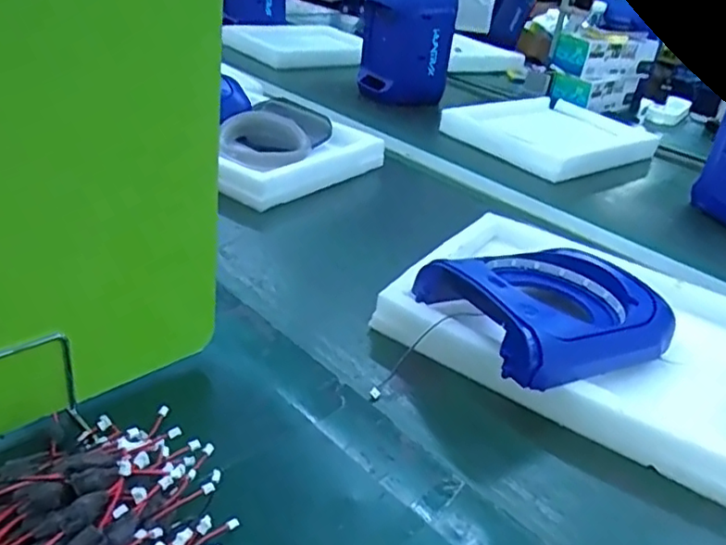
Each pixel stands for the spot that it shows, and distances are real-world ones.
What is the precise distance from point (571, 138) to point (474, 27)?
937 millimetres

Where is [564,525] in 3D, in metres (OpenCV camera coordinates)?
(0.148, 0.186, 0.454)

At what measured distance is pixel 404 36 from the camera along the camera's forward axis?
3.862ft

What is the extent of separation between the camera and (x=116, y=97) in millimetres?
181

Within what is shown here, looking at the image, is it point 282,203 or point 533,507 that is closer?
point 533,507

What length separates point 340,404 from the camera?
511 mm

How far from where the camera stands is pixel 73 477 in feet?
1.144

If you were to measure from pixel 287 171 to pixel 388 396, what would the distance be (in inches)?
15.36

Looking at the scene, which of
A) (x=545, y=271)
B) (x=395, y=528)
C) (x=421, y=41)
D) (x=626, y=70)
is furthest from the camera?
(x=626, y=70)

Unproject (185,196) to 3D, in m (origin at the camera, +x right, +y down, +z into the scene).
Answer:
(-0.091, -0.039, 0.316)

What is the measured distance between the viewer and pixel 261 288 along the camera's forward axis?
0.647m

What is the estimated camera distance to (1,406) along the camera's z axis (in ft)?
1.445

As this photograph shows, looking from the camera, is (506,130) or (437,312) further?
(506,130)

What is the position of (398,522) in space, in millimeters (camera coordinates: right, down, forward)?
(25, 173, 428)

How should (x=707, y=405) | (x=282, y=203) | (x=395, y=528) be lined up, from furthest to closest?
(x=282, y=203) > (x=707, y=405) > (x=395, y=528)

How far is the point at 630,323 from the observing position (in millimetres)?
561

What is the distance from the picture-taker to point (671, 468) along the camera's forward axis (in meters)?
0.496

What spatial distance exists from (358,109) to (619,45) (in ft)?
1.753

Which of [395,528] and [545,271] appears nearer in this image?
[395,528]

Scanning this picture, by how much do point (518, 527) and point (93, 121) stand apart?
0.390 meters

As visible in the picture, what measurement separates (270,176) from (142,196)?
52.7cm

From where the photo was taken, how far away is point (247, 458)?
0.451 m

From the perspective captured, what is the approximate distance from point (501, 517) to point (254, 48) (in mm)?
1033
